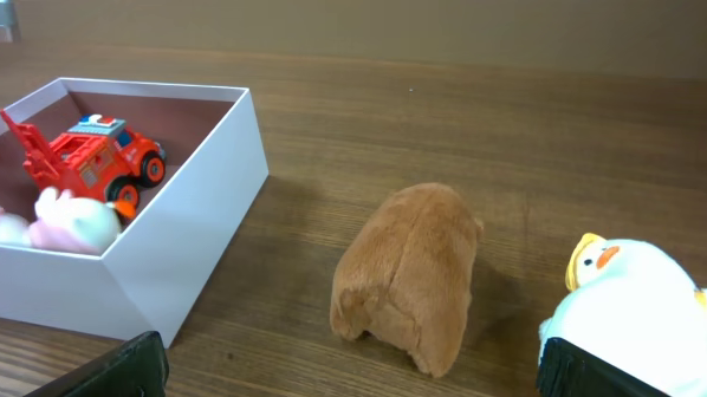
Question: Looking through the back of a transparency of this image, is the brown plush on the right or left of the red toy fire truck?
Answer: Left

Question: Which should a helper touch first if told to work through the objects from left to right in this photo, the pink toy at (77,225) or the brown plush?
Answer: The pink toy

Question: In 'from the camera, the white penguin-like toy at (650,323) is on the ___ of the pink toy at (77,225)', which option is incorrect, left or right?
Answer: Left

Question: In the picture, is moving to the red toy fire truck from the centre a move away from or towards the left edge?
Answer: Towards

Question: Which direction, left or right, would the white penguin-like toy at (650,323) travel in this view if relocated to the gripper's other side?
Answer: Left

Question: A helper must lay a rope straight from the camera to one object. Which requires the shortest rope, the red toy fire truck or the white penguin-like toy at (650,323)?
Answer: The white penguin-like toy

